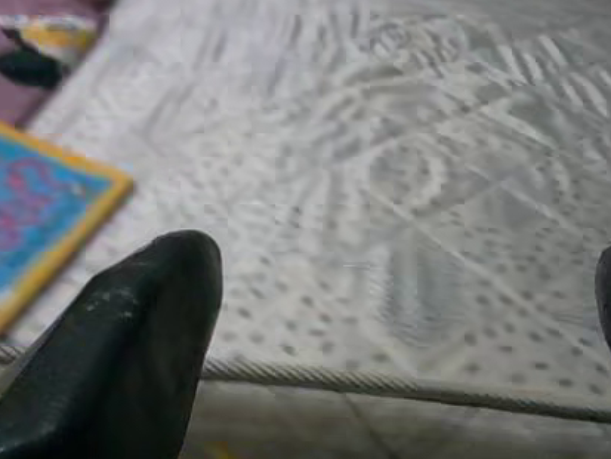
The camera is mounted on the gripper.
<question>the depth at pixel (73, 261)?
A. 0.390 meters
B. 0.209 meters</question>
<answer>A. 0.390 meters</answer>
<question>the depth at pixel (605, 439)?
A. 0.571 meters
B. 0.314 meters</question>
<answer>B. 0.314 meters</answer>
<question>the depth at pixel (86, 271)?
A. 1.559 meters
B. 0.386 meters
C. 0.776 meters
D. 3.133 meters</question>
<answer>B. 0.386 meters</answer>
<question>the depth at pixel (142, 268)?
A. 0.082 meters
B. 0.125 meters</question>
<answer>A. 0.082 meters</answer>
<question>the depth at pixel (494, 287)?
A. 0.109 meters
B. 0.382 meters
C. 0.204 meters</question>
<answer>B. 0.382 meters</answer>
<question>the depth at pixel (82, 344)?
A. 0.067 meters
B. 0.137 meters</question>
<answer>A. 0.067 meters</answer>
